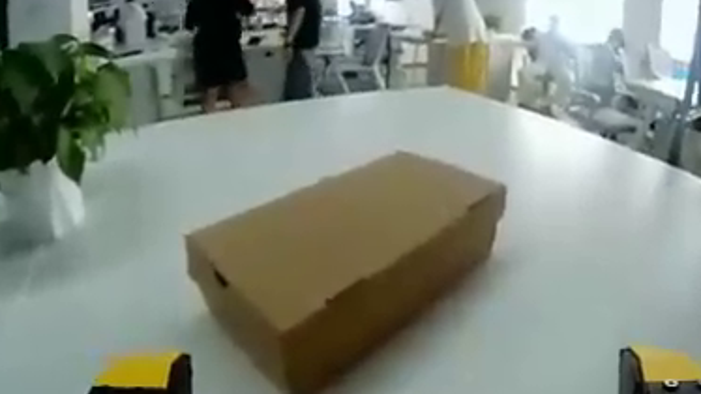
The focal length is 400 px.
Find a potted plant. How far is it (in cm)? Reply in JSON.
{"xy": [74, 100], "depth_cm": 40.5}
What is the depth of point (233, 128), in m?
0.906
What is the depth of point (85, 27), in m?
3.731
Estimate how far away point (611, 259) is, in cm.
45.6
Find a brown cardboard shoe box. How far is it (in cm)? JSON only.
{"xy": [319, 272], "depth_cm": 28.4}
